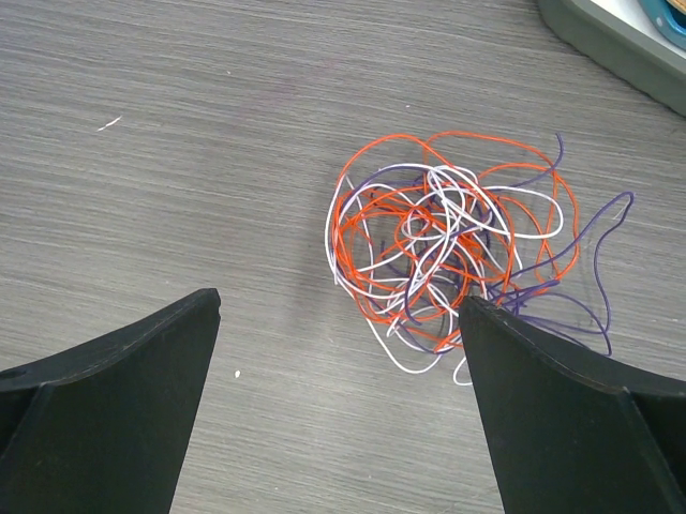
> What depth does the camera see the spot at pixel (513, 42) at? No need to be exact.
343mm
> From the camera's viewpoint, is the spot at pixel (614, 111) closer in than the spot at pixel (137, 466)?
No
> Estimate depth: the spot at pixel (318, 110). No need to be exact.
348mm
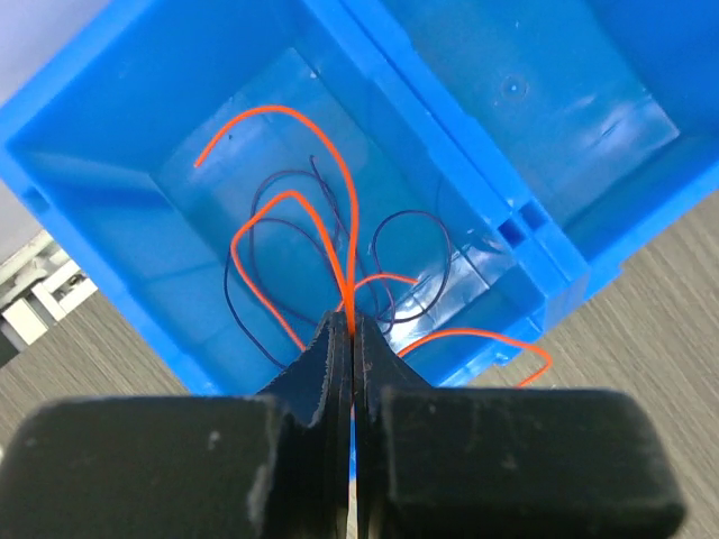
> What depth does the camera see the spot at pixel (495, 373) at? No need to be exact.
296mm
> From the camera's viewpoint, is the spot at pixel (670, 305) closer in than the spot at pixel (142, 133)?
No
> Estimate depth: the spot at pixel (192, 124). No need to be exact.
270mm
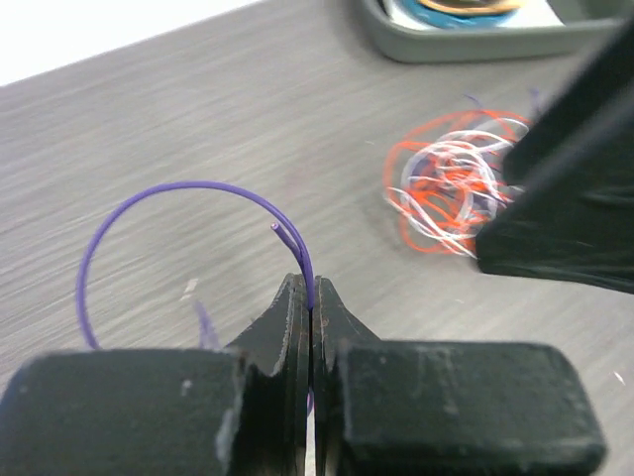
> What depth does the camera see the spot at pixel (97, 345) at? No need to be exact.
346mm
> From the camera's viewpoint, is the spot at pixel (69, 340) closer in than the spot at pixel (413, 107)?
Yes
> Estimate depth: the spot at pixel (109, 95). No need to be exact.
449mm
